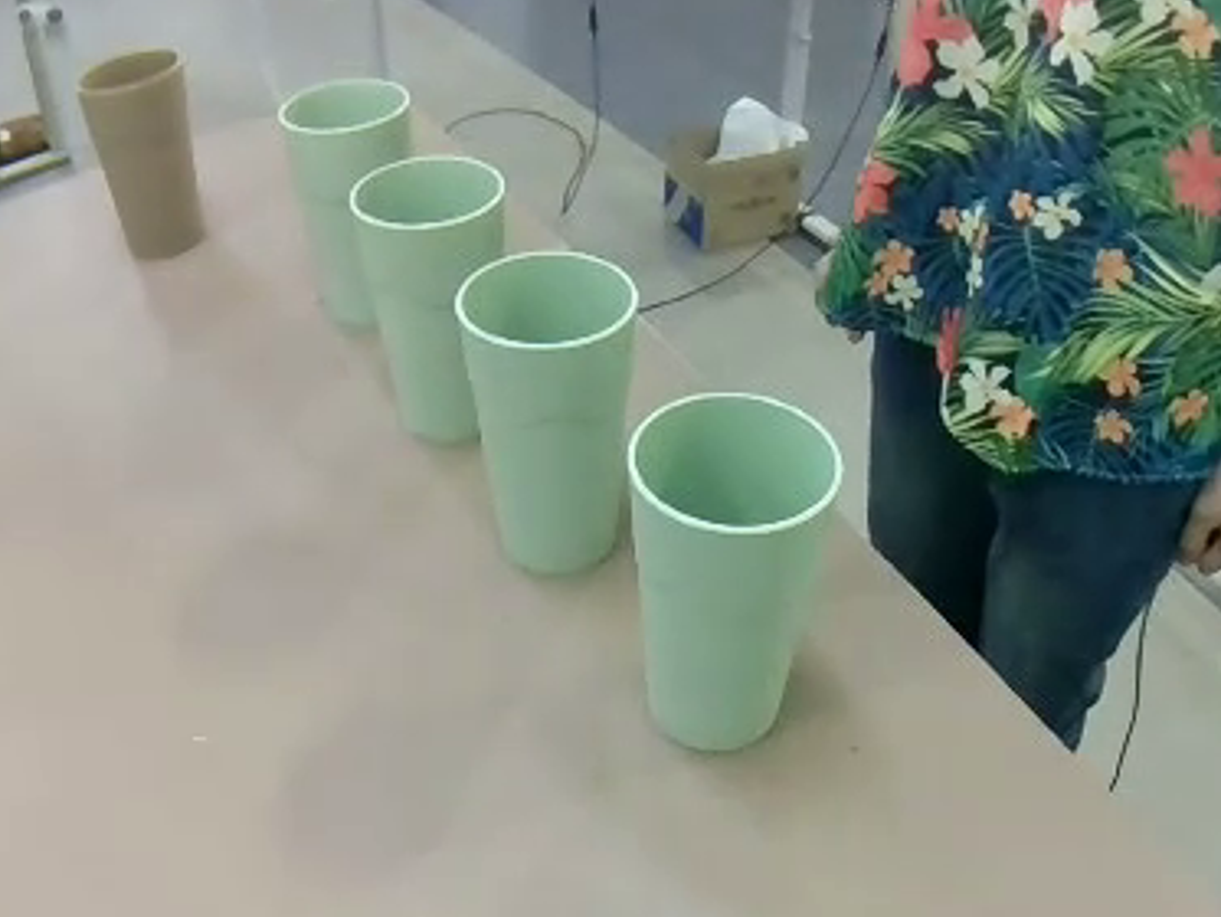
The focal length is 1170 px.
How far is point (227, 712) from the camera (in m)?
0.587
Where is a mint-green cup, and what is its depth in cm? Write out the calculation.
Location: (554, 515)
Opposite edges: (546, 253), (546, 574)
Size in the image = 574 - 253 = 321 px
Actual size: about 17.5 cm
Depth = focal length * actual size / size in the image = 1170 * 17.5 / 321 = 63.8 cm
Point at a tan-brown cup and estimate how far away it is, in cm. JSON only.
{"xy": [132, 96], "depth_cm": 76.8}
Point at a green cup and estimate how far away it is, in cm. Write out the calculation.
Location: (738, 473)
Opposite edges: (734, 394), (734, 748)
Size in the image = 748 - 394 = 354 px
Actual size: about 17.0 cm
Depth = focal length * actual size / size in the image = 1170 * 17.0 / 354 = 56.2 cm
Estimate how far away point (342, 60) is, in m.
3.265
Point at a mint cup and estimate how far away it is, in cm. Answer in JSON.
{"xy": [423, 270], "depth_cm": 62.1}
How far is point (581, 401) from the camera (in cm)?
55.3
